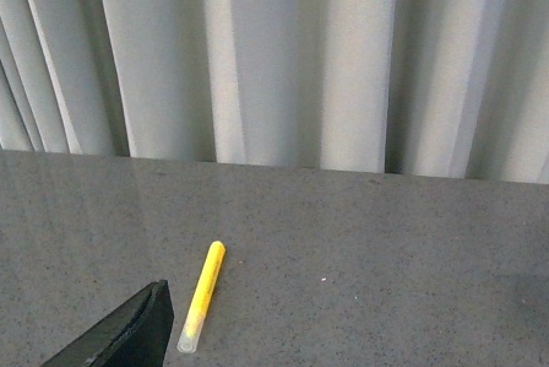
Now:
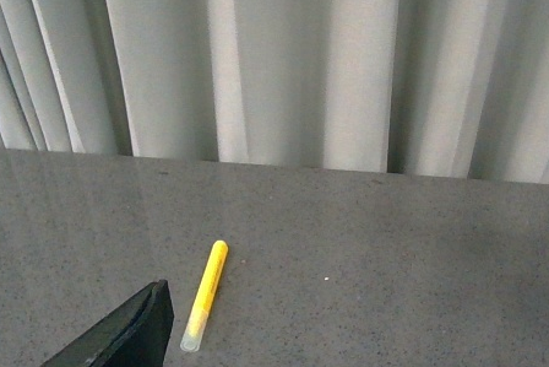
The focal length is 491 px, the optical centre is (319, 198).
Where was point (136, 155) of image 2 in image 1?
[133, 156]
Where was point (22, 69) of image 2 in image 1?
[19, 70]
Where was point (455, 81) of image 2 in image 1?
[452, 81]
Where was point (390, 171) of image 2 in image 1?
[387, 171]
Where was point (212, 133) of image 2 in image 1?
[210, 134]
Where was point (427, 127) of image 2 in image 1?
[424, 127]
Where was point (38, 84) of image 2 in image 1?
[35, 85]
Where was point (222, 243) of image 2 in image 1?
[219, 244]
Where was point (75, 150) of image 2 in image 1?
[72, 151]
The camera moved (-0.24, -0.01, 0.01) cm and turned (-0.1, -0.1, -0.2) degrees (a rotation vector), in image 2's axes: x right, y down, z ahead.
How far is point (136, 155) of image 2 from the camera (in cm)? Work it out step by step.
In image 1: (133, 156)
Lens distortion: small
Without the rotation = (133, 156) rotated by (0.1, 0.1, 0.2) degrees = (134, 155)
Parallax in x = 134 − 136 = -2 px, too small to triangulate
Estimated depth ≈ 68.8 cm
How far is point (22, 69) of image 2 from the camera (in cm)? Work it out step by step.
In image 1: (19, 70)
Lens distortion: small
Without the rotation = (19, 70) rotated by (0.1, 0.1, 0.2) degrees = (20, 68)
Parallax in x = 20 − 22 = -2 px, too small to triangulate
Estimated depth ≈ 60.3 cm
